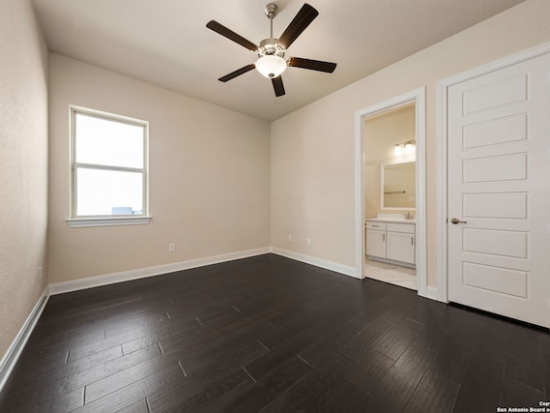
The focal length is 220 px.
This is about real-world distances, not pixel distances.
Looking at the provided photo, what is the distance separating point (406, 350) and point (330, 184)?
253 centimetres

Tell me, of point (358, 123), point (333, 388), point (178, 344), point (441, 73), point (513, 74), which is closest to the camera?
point (333, 388)

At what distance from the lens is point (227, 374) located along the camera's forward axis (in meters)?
1.40

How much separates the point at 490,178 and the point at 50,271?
5.04 m

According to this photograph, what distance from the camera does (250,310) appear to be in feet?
7.36

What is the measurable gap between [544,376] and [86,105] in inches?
200

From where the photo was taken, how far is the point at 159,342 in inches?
67.5

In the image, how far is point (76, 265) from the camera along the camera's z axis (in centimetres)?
272

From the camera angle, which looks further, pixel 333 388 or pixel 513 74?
pixel 513 74

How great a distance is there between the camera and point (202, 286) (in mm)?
2882

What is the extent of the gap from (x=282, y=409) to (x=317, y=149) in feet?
11.7

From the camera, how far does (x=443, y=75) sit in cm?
248

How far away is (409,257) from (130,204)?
4.55m

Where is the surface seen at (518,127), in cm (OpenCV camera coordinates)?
(226, -74, 206)

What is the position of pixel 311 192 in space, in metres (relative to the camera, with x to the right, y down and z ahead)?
(0.67, -0.25, 4.03)

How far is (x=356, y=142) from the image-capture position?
329 centimetres

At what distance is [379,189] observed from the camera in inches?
187

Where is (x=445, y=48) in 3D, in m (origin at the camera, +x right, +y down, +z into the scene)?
(1.90, -1.77, 2.46)

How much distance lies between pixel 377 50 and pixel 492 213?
7.23 ft

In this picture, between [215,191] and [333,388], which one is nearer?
[333,388]

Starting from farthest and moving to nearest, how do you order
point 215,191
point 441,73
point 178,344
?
point 215,191, point 441,73, point 178,344

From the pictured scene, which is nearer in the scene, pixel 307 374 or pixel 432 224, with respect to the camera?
pixel 307 374

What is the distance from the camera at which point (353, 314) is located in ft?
7.21
